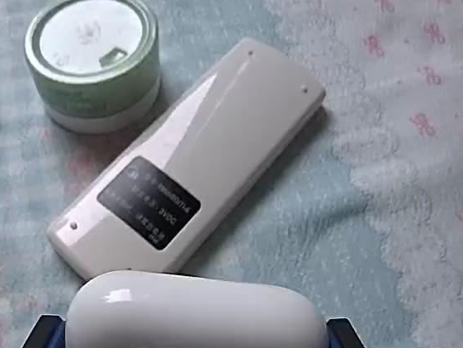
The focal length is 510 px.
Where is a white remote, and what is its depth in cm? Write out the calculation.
Pixel: (147, 212)
Edges: (149, 128), (231, 209)
Size in the image = sqrt((231 - 149)**2 + (209 - 128)**2) = 115 px
True size ~ 5.6 cm
Distance = focal length * true size / size in the image = 510 * 5.6 / 115 = 24.8 cm
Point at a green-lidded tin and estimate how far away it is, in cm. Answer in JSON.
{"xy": [92, 45], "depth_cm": 24.1}
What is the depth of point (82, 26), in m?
0.25
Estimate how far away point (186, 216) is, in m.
0.23
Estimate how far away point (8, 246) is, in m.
0.23
